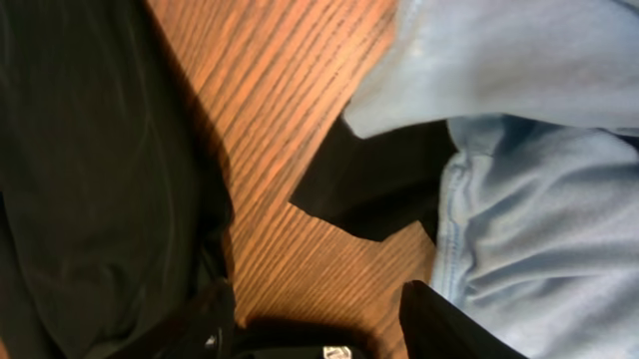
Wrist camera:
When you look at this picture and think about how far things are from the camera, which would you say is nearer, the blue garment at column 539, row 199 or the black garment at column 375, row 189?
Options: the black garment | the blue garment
the blue garment
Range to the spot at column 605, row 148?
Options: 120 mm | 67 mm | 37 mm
120 mm
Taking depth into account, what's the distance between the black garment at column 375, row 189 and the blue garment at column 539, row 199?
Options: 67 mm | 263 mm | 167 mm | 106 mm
67 mm
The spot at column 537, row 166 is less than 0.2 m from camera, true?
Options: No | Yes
Yes
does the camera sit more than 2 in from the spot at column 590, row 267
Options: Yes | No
Yes
